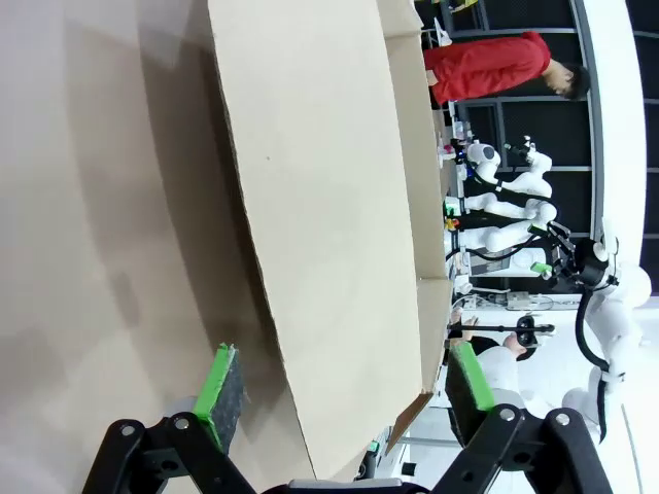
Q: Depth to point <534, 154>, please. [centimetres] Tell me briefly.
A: The distance from the camera to point <534, 154> is 195.4 cm.
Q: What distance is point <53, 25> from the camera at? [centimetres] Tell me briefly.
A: The camera is separated from point <53, 25> by 11.0 cm.
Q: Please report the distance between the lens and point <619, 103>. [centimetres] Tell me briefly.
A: The camera sees point <619, 103> at a depth of 296.4 cm.
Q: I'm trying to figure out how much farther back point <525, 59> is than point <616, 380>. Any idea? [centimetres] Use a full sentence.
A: The distance from the camera to point <525, 59> minus the distance to point <616, 380> comes out to 72.8 cm.
